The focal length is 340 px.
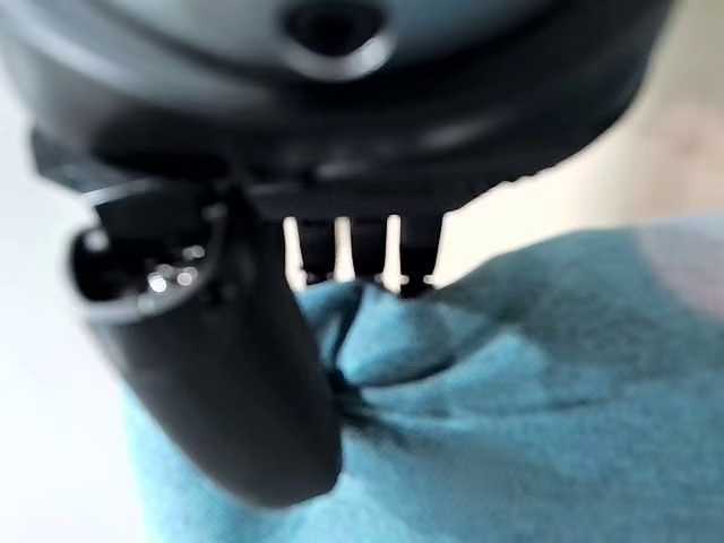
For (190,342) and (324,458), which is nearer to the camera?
(190,342)

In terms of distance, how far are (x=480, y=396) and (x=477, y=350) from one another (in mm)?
13

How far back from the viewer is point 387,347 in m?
0.10

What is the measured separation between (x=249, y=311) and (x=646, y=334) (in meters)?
0.11

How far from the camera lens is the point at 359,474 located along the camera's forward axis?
0.345ft

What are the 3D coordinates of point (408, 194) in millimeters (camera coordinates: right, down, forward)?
(9, -17, 63)

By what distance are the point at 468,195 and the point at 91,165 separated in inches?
2.55

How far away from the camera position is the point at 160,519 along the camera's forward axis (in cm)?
10.6

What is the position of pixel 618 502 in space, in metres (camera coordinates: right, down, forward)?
(0.073, 0.062, 0.096)

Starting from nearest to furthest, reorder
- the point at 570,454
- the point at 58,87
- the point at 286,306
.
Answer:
the point at 58,87, the point at 286,306, the point at 570,454

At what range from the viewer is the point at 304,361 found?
0.07 meters

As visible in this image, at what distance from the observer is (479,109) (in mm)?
49

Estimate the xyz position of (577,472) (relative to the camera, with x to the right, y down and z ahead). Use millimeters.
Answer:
(62, 55, 99)

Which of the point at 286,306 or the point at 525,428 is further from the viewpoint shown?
the point at 525,428

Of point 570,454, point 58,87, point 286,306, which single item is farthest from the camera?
point 570,454

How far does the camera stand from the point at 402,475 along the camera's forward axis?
10.3cm

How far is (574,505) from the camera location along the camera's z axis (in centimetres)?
9.8

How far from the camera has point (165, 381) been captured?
2.37 inches

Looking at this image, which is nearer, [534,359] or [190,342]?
[190,342]

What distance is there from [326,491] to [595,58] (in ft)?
0.33

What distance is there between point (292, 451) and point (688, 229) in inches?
5.56

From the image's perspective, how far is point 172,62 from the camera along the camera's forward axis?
0.04m
